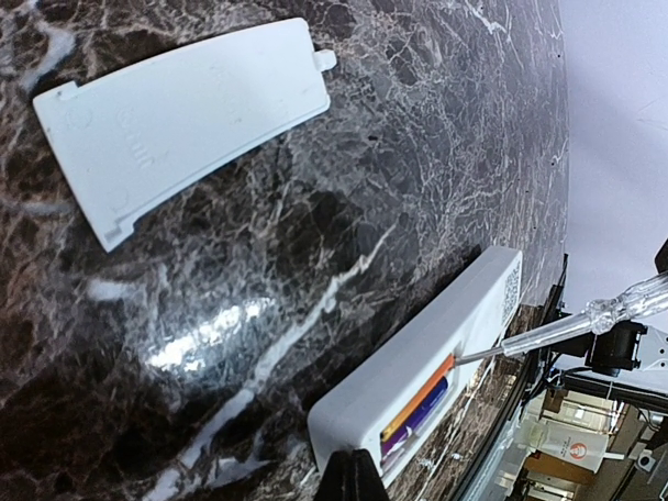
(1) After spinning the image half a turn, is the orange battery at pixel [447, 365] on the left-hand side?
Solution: Yes.
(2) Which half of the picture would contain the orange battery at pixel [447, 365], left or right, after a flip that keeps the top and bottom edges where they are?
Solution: Left.
